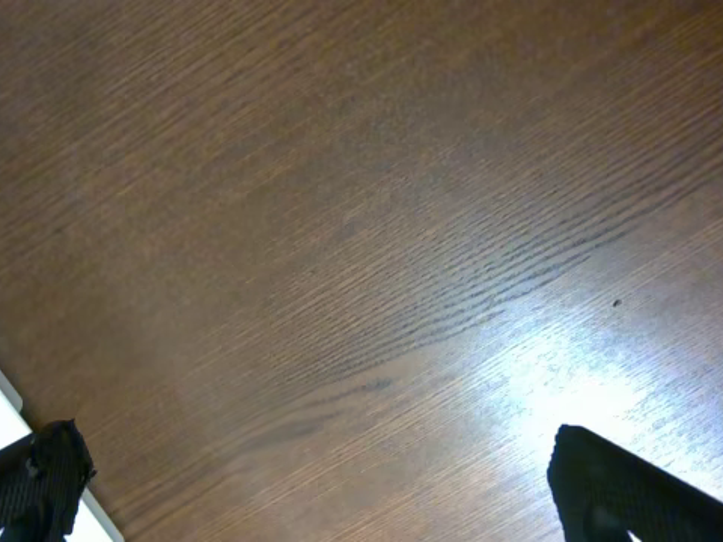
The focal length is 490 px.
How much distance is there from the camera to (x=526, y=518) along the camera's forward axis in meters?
0.320

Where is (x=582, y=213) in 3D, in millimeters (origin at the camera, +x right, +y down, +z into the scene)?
(122, -32, 284)

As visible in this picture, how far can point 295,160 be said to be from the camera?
25.2 centimetres

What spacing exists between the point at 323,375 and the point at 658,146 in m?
0.225

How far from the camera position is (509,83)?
26.2 cm

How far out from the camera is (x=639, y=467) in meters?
0.078

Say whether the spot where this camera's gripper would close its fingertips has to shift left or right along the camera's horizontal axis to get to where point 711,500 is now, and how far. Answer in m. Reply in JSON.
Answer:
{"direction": "right", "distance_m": 0.056}

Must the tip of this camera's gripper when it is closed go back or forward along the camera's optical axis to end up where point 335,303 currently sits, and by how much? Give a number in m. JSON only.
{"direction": "forward", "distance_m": 0.176}

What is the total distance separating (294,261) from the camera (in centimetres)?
26.2

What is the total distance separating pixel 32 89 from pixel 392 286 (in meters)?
0.209

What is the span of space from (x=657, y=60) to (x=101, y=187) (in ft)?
0.981

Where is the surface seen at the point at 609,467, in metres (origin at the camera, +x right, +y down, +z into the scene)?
(0.039, 0.031, 0.081)

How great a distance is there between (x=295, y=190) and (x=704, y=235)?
0.235 m

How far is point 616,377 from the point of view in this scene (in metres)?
0.309

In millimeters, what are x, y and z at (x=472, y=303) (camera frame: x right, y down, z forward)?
(62, 18, 284)

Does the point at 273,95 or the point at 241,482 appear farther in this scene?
the point at 241,482

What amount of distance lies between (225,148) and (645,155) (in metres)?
0.228

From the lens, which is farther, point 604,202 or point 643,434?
point 643,434

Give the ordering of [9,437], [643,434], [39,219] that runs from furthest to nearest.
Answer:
1. [643,434]
2. [39,219]
3. [9,437]

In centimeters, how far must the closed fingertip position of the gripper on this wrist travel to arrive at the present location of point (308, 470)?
21.4

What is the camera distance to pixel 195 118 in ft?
0.783

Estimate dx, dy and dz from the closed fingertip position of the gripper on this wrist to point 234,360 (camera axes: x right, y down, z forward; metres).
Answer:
(-0.062, 0.016, 0.174)

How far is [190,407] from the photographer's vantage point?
0.884 feet

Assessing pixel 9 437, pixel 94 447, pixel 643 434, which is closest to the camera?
pixel 9 437

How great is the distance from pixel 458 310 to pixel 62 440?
0.228 metres

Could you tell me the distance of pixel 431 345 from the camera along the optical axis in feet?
0.936

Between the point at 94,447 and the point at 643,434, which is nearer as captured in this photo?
the point at 94,447
